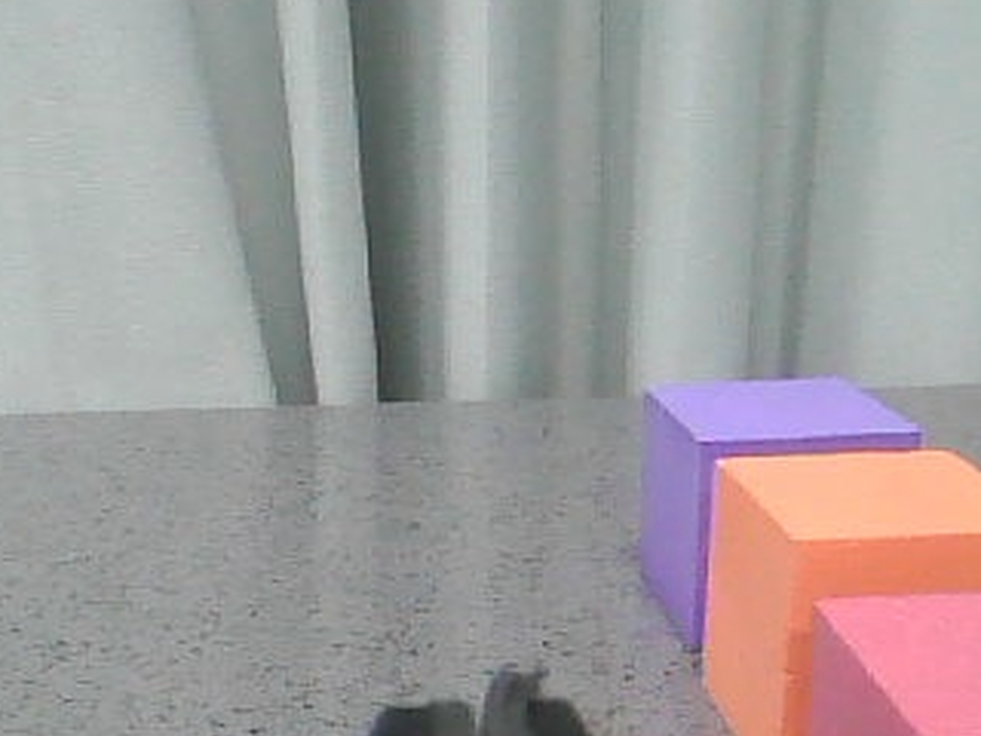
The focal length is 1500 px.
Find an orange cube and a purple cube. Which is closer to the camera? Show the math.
Orange cube: at (813, 529), depth ≈ 31.9 cm
Purple cube: at (737, 415), depth ≈ 41.2 cm
Compare the depths: 31.9 < 41.2
Answer: orange cube
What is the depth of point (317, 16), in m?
0.600
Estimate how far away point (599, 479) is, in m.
0.550
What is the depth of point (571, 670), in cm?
39.3
